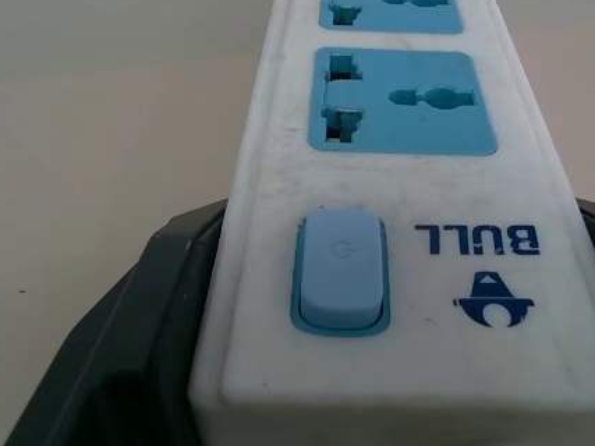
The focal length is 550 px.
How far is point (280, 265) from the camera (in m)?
0.073
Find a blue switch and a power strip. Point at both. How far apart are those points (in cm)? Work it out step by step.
Blue switch: pixel (342, 282), depth: about 6.8 cm
Power strip: pixel (413, 324), depth: about 6.8 cm
Gap across the image: about 1.0 cm
Depth gap = 6.8 - 6.8 = 0.0 cm
Straight-line distance = sqrt(gap across the image^2 + depth gap^2) = sqrt(1.0^2 + 0.0^2) = 1.0 cm
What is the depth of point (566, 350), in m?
0.066
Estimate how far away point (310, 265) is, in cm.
7.0
